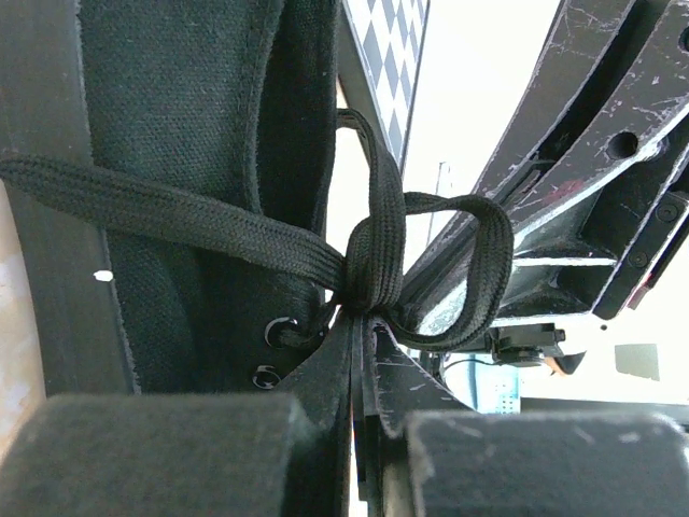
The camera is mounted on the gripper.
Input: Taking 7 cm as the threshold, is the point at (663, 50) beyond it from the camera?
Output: yep
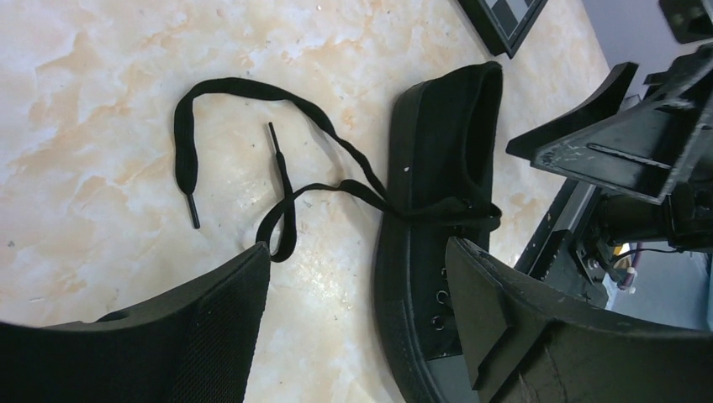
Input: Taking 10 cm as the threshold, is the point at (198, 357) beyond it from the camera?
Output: nope
